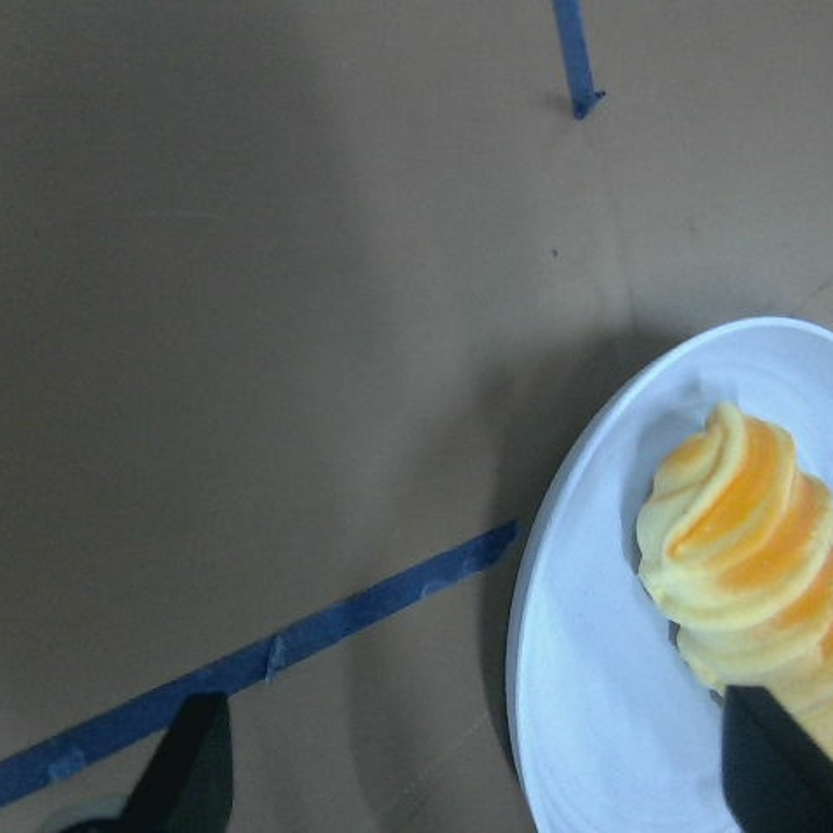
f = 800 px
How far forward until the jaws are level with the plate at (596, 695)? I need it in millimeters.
90
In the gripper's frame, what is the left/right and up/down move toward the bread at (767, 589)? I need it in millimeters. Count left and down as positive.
[-89, -2]
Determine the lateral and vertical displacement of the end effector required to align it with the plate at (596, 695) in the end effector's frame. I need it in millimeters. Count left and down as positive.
[-46, 40]
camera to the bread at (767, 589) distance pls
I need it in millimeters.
228
